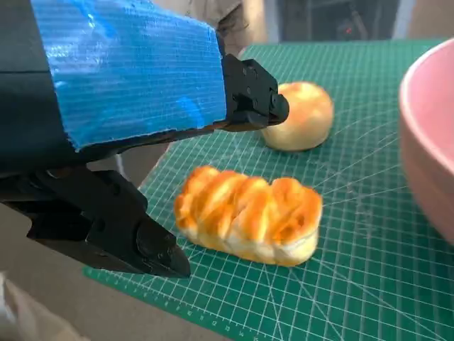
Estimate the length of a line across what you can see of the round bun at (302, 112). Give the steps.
Real size ≈ 7.0 cm
Edge pixels: (287, 150), (314, 84)
Apparent size = √((314 - 287)² + (150 - 84)²) = 71 px
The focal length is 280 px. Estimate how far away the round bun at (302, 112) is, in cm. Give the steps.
Distance from the camera = focal length × real size / apparent size = 280 × 7.0 / 71 = 27.6 cm
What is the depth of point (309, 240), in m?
0.180
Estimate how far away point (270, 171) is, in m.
0.265
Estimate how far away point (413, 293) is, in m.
0.171
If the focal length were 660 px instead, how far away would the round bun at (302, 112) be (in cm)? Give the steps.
Distance from the camera = focal length × real size / apparent size = 660 × 7.0 / 71 = 65.1 cm
